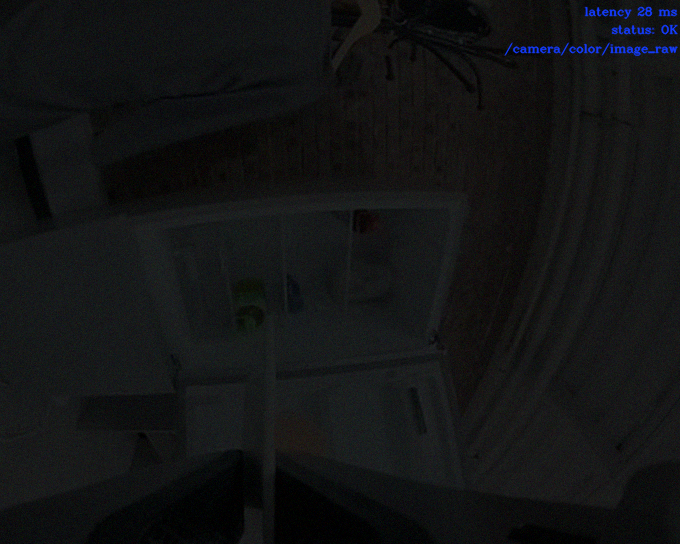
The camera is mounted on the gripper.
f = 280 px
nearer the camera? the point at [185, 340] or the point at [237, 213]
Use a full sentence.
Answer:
Comparing the point at [185, 340] with the point at [237, 213], the nearer to the camera is the point at [237, 213].
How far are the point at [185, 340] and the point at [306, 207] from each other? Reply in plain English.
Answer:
Straight-line distance, the point at [185, 340] to the point at [306, 207]: 51.9 centimetres.
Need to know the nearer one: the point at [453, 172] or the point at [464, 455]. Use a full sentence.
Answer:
For the point at [453, 172] versus the point at [464, 455], closer to the camera is the point at [464, 455].
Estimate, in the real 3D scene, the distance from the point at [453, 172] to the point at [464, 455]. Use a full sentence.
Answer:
The distance of the point at [453, 172] from the point at [464, 455] is about 117.0 centimetres.
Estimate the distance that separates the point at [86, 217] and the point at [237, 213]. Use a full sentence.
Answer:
The real-world distance between the point at [86, 217] and the point at [237, 213] is approximately 41.2 centimetres.
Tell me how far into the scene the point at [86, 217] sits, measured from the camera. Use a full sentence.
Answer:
The estimated depth of the point at [86, 217] from the camera is 53.4 centimetres.
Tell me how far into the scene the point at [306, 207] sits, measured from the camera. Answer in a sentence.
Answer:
The camera's distance to the point at [306, 207] comes out to 64.5 centimetres.
